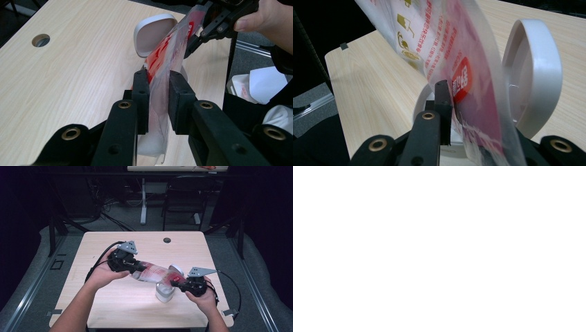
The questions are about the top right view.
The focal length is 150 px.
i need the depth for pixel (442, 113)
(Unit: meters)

0.084 meters

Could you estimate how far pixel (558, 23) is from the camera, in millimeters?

383 millimeters

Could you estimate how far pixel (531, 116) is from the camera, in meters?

0.077 meters

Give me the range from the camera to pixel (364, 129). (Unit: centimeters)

27.0 centimeters

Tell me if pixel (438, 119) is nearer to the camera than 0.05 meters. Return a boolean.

False

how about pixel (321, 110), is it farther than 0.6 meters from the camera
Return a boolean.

True

